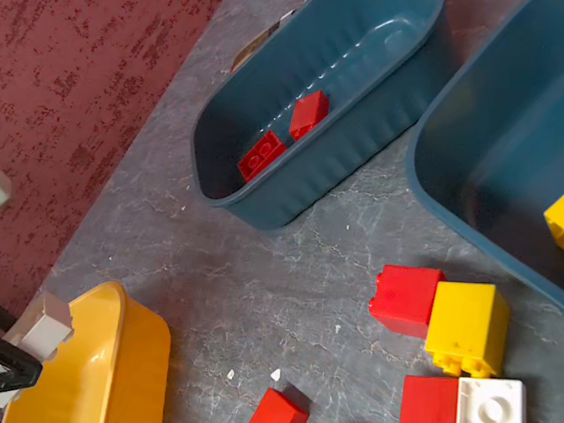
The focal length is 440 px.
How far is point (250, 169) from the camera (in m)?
0.44
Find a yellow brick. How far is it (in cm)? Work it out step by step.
Position in the image: (466, 339)
Edges: (461, 373), (474, 284)
Size in pixels = sqrt((474 - 461)**2 + (373 - 284)**2) = 90 px
True size ~ 4.5 cm
Depth = focal length * true size / size in pixels = 440 * 4.5 / 90 = 22.0 cm
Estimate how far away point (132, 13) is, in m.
0.71
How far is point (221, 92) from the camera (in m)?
0.45
